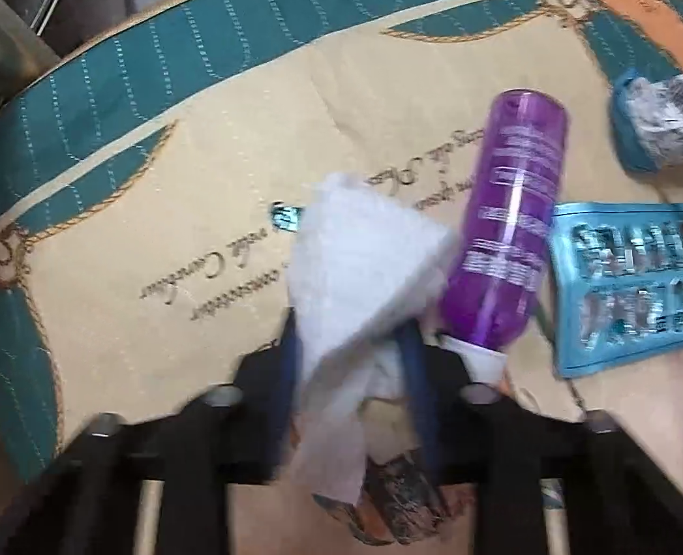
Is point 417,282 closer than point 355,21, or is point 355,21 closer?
point 417,282

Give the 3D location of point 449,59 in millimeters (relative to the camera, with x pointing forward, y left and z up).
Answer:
(150, -47, 93)

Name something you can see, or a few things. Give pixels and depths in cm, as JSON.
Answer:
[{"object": "wrapper", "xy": [659, 117], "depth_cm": 12.1}, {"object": "purple spray bottle", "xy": [508, 214], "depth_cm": 11.7}, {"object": "crumpled white tissue", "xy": [358, 247], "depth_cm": 10.1}, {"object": "blue blister pack", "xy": [633, 278], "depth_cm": 13.4}]

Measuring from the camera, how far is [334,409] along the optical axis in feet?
0.382

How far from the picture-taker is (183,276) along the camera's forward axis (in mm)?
144

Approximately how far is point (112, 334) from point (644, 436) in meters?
0.234

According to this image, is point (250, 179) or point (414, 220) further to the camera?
point (250, 179)

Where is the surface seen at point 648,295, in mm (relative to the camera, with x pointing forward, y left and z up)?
(133, -127, -12)

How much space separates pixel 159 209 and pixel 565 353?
16.7 cm

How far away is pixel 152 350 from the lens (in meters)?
0.142

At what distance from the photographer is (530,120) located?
119 millimetres

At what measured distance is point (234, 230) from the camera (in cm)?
14.5

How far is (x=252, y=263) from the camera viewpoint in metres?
0.144

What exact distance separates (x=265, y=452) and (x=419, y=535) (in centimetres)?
10.3

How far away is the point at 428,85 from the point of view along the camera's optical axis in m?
0.149

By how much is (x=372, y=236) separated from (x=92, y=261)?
119 millimetres

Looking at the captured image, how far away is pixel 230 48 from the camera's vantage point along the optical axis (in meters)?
0.148
